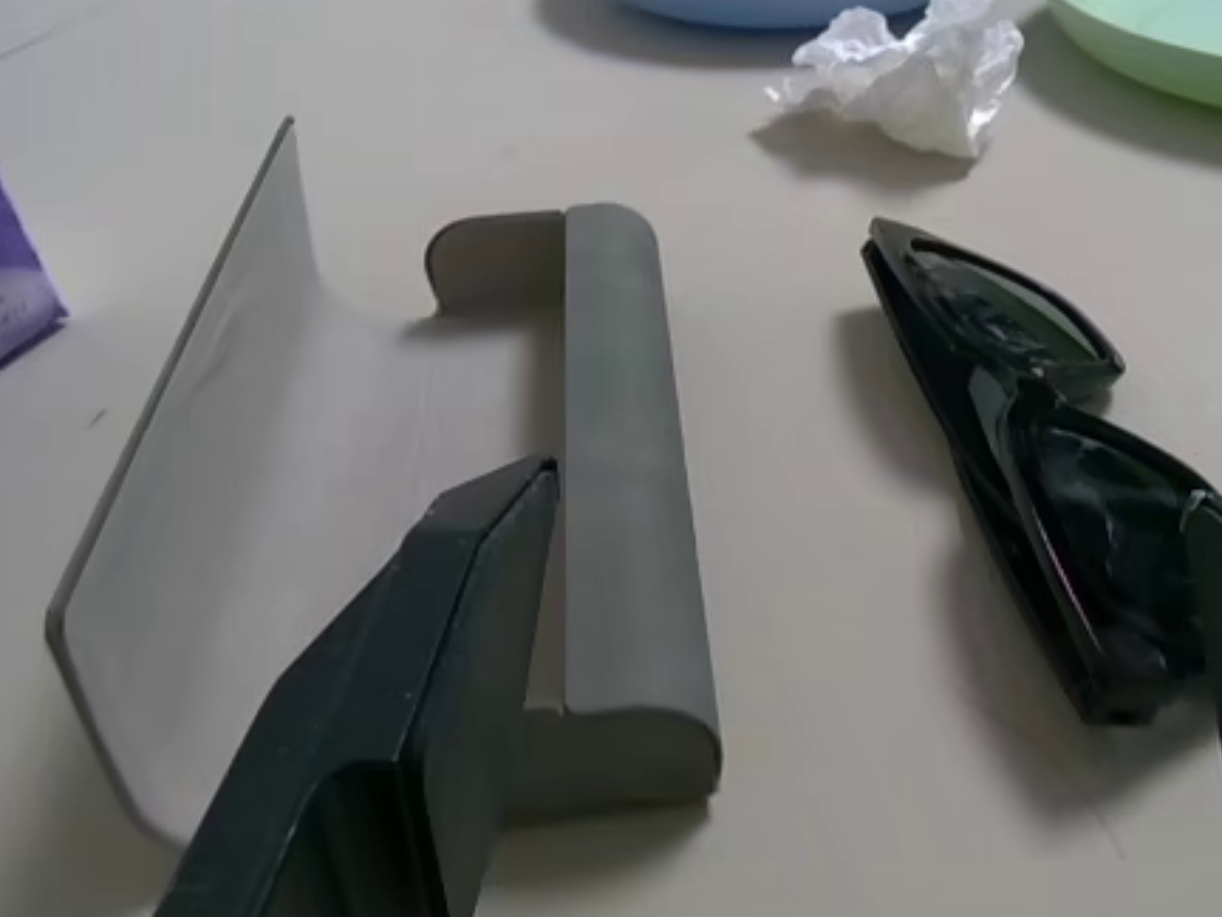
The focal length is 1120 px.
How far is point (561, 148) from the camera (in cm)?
36.7
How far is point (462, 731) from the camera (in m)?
0.091
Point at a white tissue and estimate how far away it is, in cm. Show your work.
Position in the image: (929, 86)
Edge pixels: (823, 34), (1004, 87)
Span in pixels = √((1004 − 823)² + (87 − 34)²) = 189 px
Real span ≈ 6.1 cm
Depth = focal length × real span / span in pixels = 1120 × 6.1 / 189 = 36.1 cm
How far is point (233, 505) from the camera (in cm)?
20.6
